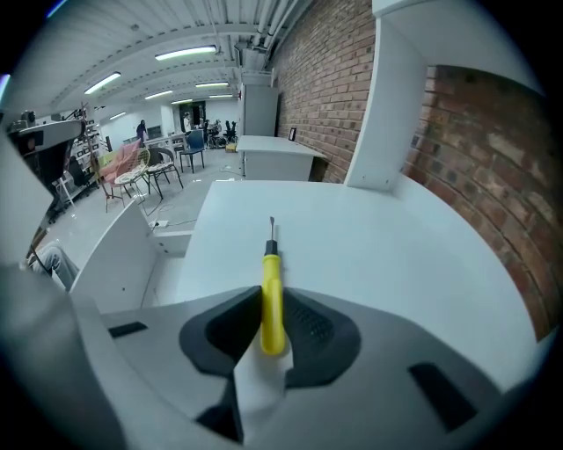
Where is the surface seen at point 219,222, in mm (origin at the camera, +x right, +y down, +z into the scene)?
(-86, -2, 196)

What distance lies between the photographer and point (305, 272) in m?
0.149

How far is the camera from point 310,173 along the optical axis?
1159 millimetres

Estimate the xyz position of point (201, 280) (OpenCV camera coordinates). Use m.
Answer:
(-0.080, 0.061, 0.126)

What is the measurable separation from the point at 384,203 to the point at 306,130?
117.8 cm

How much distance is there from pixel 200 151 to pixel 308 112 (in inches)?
89.25

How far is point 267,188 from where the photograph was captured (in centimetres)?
29.1

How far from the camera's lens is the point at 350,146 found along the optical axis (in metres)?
0.662

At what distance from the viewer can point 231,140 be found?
13.598 feet

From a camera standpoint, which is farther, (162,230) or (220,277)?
(162,230)

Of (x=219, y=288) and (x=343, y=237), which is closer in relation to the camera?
(x=219, y=288)

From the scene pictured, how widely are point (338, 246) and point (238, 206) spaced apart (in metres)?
0.178

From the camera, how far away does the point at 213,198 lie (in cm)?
24.5

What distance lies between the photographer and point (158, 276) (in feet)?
0.949

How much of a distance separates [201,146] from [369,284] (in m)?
3.240

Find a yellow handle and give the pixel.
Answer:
[271,300]

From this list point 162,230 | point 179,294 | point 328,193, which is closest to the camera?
point 179,294

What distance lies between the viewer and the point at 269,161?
2.704 feet
